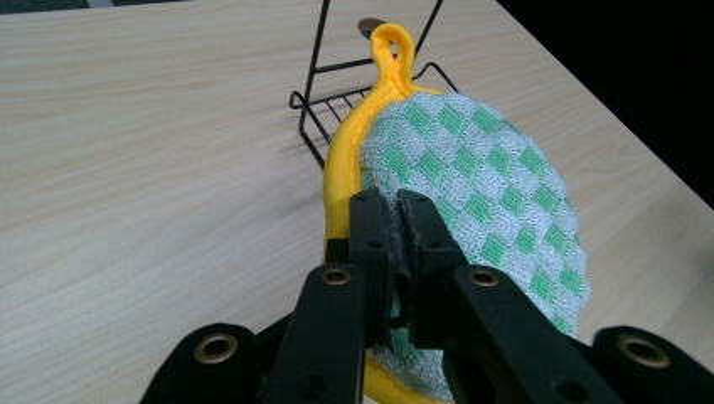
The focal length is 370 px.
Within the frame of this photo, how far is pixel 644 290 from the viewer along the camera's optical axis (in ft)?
1.10

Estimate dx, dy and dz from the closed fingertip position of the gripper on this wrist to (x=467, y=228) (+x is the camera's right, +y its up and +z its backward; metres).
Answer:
(0.029, -0.002, -0.014)

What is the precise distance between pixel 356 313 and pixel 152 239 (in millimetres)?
222

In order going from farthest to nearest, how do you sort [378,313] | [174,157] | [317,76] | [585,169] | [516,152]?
[585,169] → [317,76] → [174,157] → [516,152] → [378,313]

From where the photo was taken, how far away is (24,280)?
0.683ft

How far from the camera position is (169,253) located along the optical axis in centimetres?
23.7

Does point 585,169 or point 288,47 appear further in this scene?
point 585,169

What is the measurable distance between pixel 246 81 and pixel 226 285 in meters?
0.19

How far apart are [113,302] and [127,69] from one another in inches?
7.71

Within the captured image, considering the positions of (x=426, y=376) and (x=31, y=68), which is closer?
(x=426, y=376)

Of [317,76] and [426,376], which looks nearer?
[426,376]

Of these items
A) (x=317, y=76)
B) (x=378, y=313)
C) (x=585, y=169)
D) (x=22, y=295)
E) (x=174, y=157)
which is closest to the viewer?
(x=378, y=313)

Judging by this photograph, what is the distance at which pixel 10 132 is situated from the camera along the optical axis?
24.9 cm

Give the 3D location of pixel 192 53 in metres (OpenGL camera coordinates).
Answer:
(-0.150, 0.136, -0.331)

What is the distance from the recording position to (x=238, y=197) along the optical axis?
10.66 inches

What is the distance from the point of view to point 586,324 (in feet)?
0.98

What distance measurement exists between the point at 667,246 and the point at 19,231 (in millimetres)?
551

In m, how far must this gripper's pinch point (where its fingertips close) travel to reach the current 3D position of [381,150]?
0.03

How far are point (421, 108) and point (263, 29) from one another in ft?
0.96

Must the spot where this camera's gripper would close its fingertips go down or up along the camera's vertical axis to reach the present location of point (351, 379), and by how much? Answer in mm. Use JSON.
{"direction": "down", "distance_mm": 17}

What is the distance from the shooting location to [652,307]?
1.077ft

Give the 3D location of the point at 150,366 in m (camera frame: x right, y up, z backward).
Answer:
(-0.116, -0.092, -0.204)

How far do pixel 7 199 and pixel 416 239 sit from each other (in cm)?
27.3

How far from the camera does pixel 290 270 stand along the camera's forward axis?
254 mm

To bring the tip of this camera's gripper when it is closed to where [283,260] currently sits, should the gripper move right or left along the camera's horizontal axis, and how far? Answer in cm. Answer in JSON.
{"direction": "left", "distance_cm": 6.1}

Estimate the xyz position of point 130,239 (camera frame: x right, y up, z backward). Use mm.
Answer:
(-147, -24, -235)

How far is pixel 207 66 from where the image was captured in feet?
1.07
